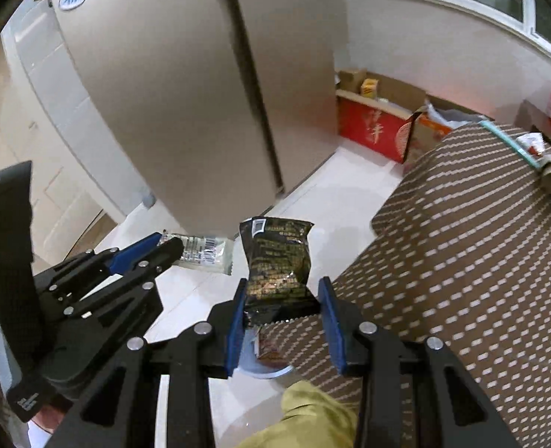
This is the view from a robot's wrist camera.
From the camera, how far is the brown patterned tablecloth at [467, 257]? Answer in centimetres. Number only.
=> 12.3
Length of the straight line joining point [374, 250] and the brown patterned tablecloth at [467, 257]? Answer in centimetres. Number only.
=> 8.5
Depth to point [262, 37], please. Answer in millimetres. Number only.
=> 544
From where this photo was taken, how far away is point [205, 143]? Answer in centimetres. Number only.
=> 66.8
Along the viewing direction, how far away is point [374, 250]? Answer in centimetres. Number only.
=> 19.0
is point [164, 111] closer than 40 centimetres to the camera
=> no
